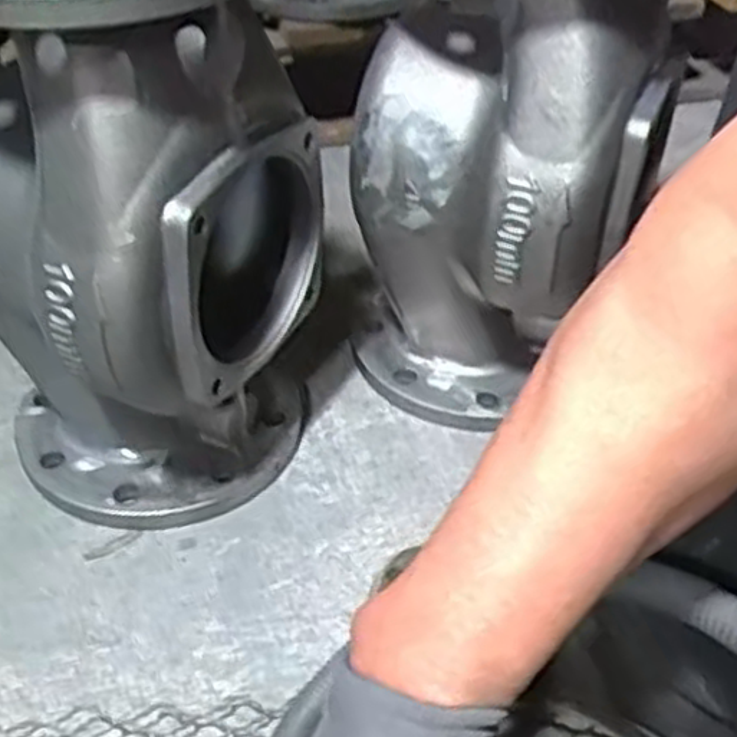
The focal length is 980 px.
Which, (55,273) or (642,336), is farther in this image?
(55,273)

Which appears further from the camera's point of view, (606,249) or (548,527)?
(606,249)

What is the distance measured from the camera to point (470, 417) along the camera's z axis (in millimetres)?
767

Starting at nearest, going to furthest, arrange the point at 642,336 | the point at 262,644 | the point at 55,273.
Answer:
the point at 642,336, the point at 55,273, the point at 262,644

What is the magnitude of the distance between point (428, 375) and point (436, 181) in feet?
0.582

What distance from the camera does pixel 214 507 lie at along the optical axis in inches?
27.06

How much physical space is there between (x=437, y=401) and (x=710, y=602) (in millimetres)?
360

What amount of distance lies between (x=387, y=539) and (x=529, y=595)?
353 millimetres

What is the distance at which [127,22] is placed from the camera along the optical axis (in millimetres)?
466

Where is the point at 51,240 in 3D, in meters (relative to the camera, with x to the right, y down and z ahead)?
(-0.169, -0.068, 0.524)

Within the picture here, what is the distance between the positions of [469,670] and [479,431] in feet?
1.431

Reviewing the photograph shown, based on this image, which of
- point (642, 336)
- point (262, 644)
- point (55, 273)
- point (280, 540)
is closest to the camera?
point (642, 336)

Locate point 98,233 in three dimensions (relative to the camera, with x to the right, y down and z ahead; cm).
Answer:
(-14.1, -7.0, 51.4)

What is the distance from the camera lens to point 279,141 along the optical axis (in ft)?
1.918

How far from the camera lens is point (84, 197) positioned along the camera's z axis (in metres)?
0.505

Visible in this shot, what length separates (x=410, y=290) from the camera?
0.766 m

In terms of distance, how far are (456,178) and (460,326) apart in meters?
0.146

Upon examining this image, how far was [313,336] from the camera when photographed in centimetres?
81.4

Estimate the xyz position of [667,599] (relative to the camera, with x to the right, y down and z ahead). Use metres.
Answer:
(0.134, 0.104, 0.442)

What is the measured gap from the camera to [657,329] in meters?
0.329

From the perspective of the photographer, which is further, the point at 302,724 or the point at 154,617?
the point at 154,617

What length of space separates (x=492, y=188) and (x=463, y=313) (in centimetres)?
13.7

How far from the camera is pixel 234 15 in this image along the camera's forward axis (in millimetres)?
509
